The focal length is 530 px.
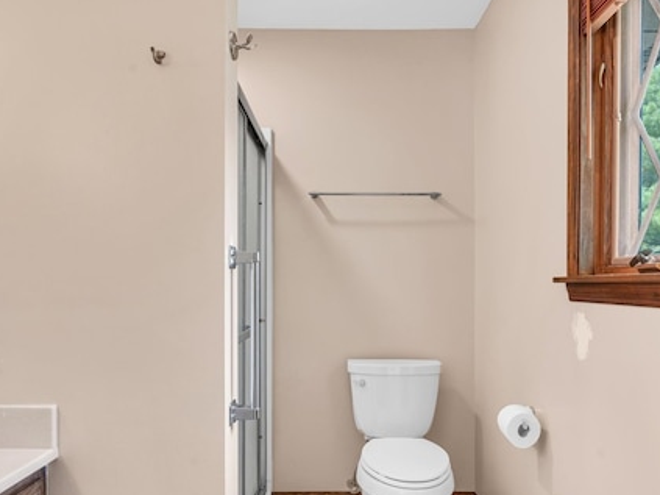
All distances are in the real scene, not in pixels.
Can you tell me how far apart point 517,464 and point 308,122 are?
6.08 ft

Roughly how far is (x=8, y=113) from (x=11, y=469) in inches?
35.4

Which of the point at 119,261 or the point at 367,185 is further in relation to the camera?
the point at 367,185

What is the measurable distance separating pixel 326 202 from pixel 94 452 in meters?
1.64

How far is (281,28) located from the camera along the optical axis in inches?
108

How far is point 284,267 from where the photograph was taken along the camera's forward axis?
268cm

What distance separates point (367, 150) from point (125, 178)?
1523 mm

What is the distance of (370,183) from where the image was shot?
2.70m

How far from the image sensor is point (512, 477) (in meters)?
2.08

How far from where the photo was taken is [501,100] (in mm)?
2297

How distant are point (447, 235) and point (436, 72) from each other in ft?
2.74

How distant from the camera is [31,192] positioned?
142 centimetres

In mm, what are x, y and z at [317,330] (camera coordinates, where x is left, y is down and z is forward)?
(63, 424, 2670)

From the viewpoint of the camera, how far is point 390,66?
2.75m

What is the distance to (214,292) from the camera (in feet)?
4.59

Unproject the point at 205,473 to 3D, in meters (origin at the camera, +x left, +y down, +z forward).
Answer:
(0.33, 0.60, 1.37)

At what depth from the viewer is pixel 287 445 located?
2658 mm

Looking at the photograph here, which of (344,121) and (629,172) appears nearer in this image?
(629,172)

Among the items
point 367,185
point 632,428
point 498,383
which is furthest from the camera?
point 367,185

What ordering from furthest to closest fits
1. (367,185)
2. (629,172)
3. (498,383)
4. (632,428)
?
(367,185) → (498,383) → (629,172) → (632,428)

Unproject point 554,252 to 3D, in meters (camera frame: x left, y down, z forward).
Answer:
(-0.75, 0.02, 1.75)

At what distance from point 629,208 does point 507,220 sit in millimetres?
741

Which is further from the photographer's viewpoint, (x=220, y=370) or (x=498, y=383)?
(x=498, y=383)
